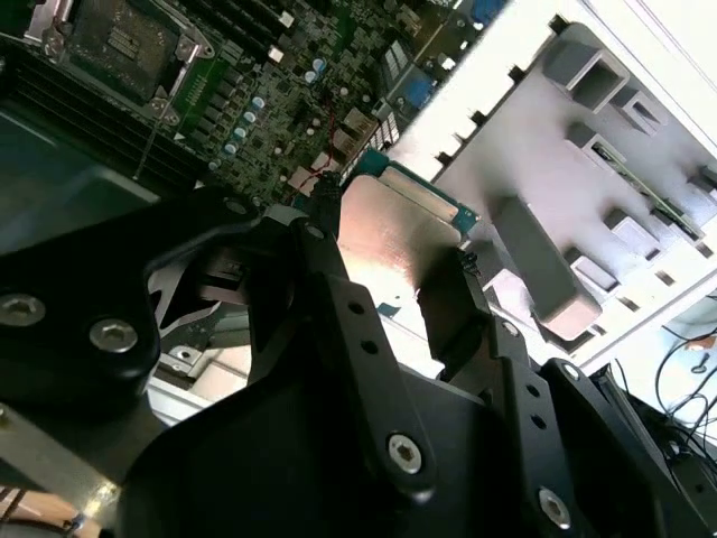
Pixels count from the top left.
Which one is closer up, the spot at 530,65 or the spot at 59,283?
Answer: the spot at 59,283
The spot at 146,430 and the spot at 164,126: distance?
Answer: 30.7 centimetres
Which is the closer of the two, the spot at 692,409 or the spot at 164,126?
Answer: the spot at 164,126
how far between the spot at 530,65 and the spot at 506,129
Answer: 4.6 centimetres
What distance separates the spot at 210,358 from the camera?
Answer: 24.7 centimetres
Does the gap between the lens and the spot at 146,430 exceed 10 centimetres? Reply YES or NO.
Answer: NO
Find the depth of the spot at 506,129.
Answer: 34.0 centimetres
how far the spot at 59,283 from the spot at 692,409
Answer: 202.7 centimetres
